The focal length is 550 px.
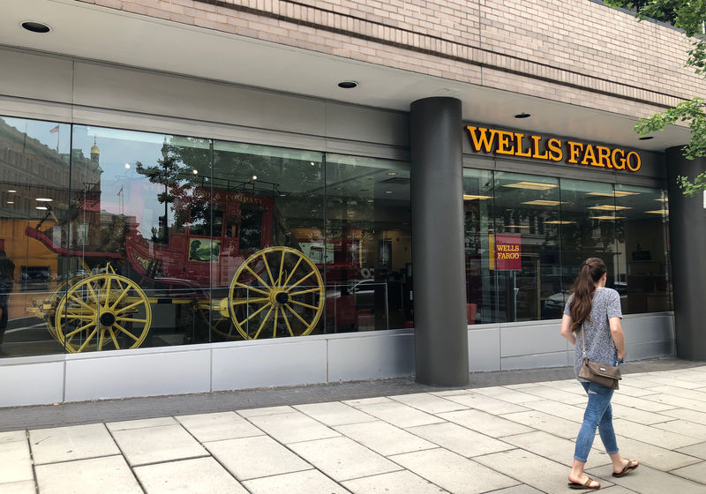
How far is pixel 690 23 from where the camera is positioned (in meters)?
5.85

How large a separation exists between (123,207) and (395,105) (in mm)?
4508

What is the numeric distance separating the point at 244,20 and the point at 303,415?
15.4ft

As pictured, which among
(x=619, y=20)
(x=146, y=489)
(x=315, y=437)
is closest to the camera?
(x=146, y=489)

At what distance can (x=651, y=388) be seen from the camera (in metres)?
8.44

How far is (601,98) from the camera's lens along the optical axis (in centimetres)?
926

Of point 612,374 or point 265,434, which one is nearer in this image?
point 612,374

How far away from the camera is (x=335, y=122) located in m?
8.80

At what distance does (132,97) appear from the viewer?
24.2 ft

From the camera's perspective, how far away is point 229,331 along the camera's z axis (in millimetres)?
7945

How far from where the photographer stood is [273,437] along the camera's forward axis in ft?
18.5

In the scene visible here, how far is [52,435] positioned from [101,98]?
4195 mm

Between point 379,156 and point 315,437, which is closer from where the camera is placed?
point 315,437

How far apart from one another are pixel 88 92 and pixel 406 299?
557cm

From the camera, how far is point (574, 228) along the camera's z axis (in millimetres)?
11297

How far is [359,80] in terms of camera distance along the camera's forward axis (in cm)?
791

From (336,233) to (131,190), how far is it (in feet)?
10.4

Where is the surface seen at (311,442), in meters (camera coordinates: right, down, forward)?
(-0.42, 1.95, 5.49)

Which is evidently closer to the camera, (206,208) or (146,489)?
(146,489)

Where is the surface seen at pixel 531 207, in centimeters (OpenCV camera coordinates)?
(348, -77, 1070)

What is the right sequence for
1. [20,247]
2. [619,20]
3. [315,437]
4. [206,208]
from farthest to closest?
[619,20]
[206,208]
[20,247]
[315,437]

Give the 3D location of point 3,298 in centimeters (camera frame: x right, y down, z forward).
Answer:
(-424, 63, 667)

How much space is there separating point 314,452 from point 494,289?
5843mm
